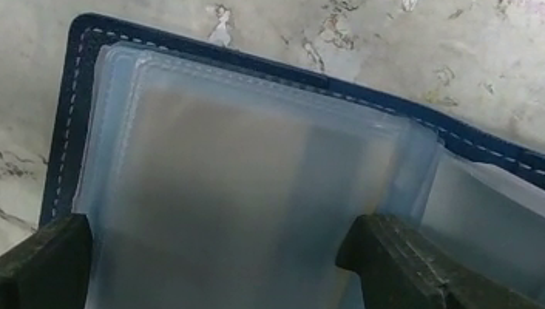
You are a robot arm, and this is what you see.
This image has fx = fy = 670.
1. Work out how far the point at 423,243 is from the camera's viewpoint. Answer in inches.
4.9in from the camera.
2. Work out how far the point at 176,8 is from the camera's viewpoint. Answer in inches.
5.8in from the camera.
3. Work out how far the point at 375,11 is from the camera's viewpoint. Answer in inches.
5.5in from the camera.
4. Work out how far the point at 25,189 is from the camera's viewpoint. Answer in inches.
6.7in from the camera.
5. Work out how far the point at 422,178 is from the camera's viewpoint. Answer in inches.
5.6in from the camera.
6. Work out how far the point at 64,159 is from the camera's viewpoint. Answer in inches.
6.5in from the camera.
